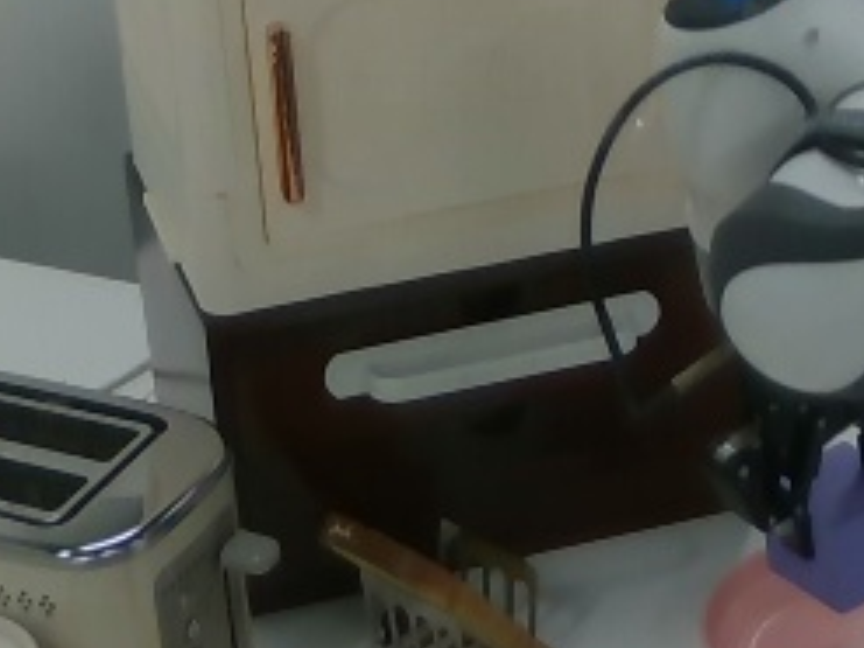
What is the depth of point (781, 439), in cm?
109.6
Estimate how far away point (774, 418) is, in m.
1.085
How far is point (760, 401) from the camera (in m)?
1.081
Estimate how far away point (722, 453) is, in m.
1.094
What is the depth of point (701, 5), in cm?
93.1
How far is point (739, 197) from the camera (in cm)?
97.4
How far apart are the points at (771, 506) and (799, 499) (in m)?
0.015
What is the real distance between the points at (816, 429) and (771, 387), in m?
0.044
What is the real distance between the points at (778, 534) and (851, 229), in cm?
34.1
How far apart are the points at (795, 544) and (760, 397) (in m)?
0.113
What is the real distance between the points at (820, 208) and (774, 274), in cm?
3.2
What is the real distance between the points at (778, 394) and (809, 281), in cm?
21.9
